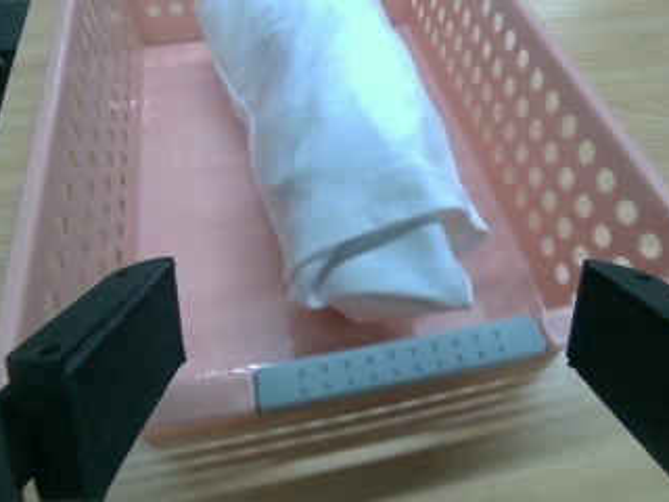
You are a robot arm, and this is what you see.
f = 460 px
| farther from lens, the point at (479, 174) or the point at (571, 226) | the point at (479, 174) |
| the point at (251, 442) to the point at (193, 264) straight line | 91 millimetres |
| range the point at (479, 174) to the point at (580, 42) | 172 millimetres |
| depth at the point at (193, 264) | 228 millimetres |
